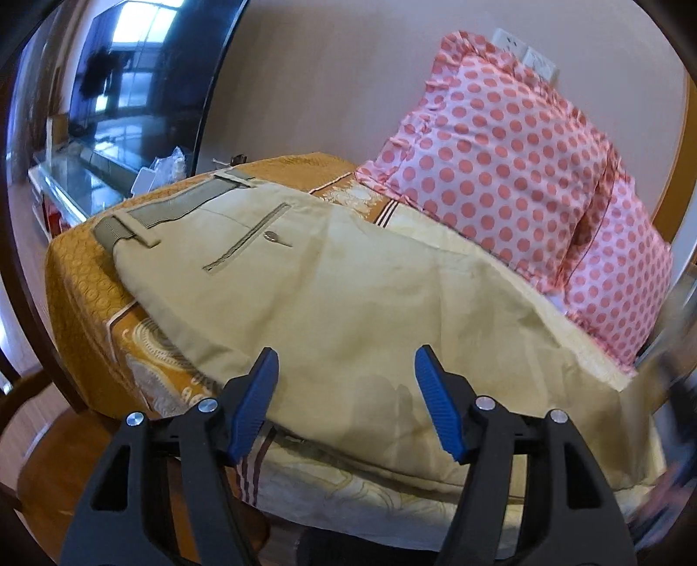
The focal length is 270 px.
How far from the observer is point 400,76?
48.1 cm

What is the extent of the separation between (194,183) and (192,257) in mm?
131

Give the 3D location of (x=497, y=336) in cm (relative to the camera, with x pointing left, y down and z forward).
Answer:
(-15.3, 5.4, 24.1)

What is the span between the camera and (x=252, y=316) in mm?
136

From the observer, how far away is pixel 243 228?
0.195 m

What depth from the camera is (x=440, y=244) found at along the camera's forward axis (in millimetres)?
383

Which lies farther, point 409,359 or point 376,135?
point 376,135

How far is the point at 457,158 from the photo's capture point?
43.1 centimetres

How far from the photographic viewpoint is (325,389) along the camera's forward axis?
4.75 inches

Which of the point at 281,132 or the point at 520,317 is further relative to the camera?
the point at 281,132

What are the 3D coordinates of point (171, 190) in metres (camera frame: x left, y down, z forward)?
(0.183, -0.097, 0.224)

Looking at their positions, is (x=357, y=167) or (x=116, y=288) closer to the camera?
(x=116, y=288)

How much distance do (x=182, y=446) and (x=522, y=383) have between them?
0.261 m

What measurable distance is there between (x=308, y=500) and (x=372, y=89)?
0.713m

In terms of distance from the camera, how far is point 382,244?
27.8 cm

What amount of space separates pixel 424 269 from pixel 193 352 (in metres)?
0.223

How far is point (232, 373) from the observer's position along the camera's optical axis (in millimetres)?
104
